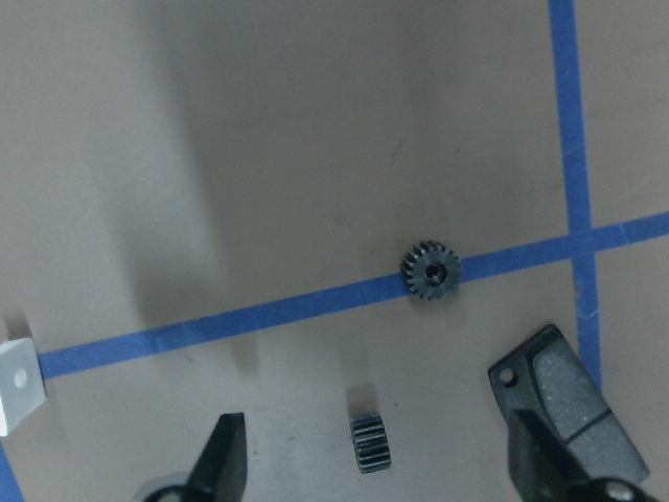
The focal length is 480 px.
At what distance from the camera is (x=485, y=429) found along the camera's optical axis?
211 mm

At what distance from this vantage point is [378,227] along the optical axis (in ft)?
0.60

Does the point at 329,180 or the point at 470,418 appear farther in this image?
the point at 470,418

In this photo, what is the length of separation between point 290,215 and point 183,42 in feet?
0.22

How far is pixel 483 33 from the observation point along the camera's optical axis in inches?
6.87

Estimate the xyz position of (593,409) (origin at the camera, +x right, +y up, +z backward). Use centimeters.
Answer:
(10.8, -6.6, -20.4)

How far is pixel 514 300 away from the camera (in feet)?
0.66

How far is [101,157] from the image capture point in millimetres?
165

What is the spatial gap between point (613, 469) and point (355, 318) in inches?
5.41

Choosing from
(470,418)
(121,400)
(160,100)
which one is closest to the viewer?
(160,100)

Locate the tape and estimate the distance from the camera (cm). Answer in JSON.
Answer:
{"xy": [355, 298], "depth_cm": 18.9}

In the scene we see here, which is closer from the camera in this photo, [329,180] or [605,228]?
[329,180]

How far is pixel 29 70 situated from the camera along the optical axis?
0.510ft

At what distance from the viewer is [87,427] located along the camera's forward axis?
0.603 feet

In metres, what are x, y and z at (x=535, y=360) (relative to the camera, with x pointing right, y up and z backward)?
(0.081, -0.044, -0.197)

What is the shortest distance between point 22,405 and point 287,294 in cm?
9.7

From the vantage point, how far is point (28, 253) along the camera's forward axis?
6.60 inches

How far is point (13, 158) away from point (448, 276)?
158 millimetres
